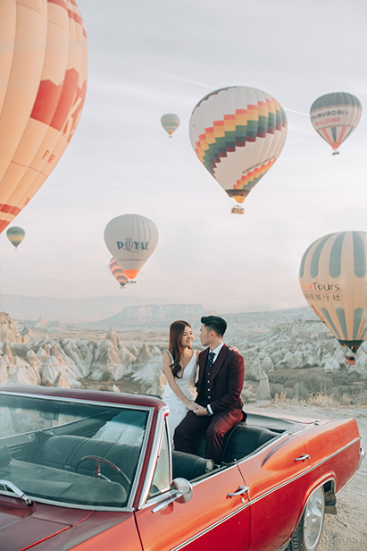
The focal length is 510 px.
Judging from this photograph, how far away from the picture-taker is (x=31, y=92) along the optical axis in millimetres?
10031

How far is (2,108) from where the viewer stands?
974cm

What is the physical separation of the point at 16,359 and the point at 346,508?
49.8 feet

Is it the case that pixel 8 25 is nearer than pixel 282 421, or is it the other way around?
pixel 282 421

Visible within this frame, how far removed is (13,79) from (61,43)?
145 centimetres

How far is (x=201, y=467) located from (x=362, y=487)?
9.44ft

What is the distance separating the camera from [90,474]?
250 centimetres

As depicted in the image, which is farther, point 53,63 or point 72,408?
point 53,63

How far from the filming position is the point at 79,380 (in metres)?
19.6

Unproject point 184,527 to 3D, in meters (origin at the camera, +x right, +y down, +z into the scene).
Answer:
(0.00, 1.20, 2.42)

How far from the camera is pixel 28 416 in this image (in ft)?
9.32

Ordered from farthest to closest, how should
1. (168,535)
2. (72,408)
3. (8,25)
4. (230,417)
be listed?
(8,25) > (230,417) > (72,408) > (168,535)

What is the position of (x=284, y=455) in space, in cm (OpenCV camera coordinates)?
(67, 119, 336)

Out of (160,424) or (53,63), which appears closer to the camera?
(160,424)

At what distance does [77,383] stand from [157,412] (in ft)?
54.4

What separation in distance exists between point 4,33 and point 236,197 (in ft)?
51.1

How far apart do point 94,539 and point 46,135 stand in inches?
390

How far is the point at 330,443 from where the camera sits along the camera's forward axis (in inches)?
156

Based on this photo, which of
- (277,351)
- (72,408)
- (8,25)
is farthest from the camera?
(277,351)

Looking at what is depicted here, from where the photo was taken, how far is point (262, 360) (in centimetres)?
2512

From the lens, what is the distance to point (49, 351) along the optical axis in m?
19.9

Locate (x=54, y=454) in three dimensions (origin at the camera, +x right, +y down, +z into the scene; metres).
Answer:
(-0.68, 0.95, 2.70)

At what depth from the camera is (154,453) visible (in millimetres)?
2475
